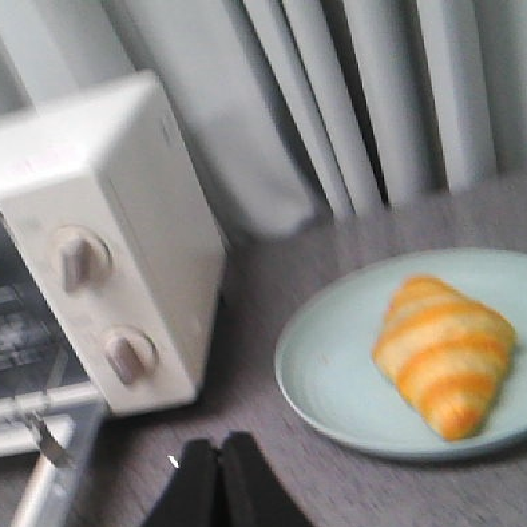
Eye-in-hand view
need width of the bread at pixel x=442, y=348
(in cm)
~7.8 cm
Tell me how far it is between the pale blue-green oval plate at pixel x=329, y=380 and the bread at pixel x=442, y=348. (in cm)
~9.1 cm
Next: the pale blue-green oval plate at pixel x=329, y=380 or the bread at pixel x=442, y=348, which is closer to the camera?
the bread
